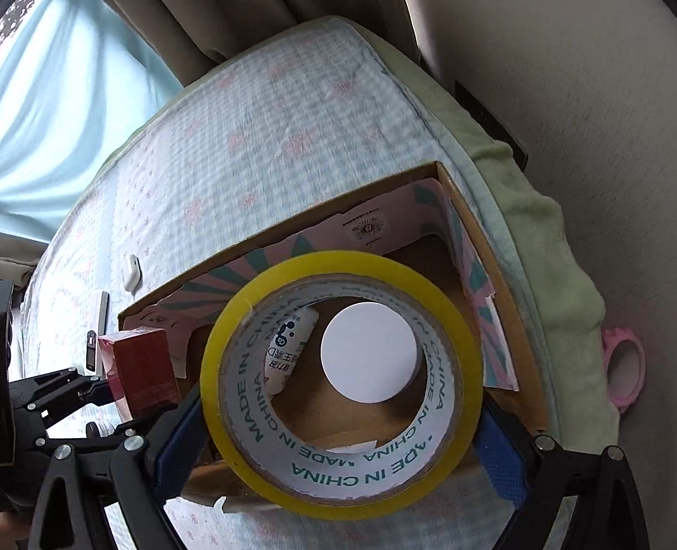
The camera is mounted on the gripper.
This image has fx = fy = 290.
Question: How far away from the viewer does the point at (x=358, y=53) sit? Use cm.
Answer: Roughly 35 centimetres.

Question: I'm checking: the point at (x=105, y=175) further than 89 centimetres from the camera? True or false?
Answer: False.

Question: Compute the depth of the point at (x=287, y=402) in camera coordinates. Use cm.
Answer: Roughly 25 centimetres from the viewpoint.

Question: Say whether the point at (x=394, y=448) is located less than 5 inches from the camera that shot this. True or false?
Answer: True.

